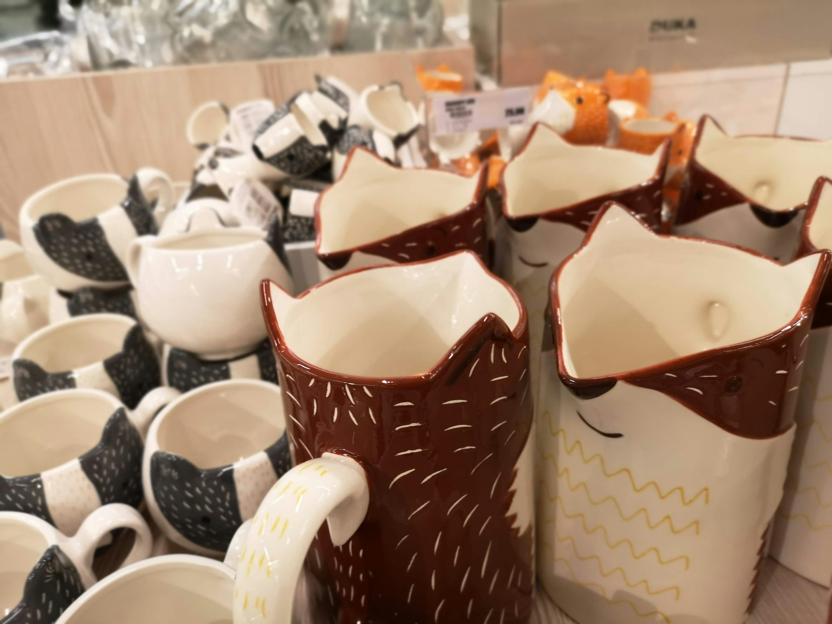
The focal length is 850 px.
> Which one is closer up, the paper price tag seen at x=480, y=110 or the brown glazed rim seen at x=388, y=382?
The brown glazed rim
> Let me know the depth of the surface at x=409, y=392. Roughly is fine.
About 33 centimeters
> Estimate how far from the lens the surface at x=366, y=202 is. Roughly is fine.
About 53 centimeters
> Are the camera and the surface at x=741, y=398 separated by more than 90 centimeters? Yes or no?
No
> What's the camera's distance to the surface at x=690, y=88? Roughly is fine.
About 86 centimeters
